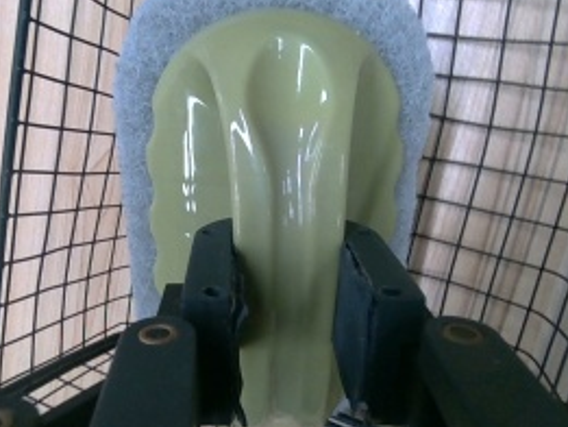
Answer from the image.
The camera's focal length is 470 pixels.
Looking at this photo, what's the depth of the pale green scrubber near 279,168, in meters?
About 0.092 meters from the camera.
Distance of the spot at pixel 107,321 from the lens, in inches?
Somewhere near 8.2 inches.
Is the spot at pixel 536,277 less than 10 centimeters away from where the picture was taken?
no
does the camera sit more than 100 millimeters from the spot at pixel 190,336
no
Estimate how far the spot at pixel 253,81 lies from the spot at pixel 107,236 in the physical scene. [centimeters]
roughly 13.9 centimeters
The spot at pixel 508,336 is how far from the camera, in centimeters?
Close to 16.0 centimeters.
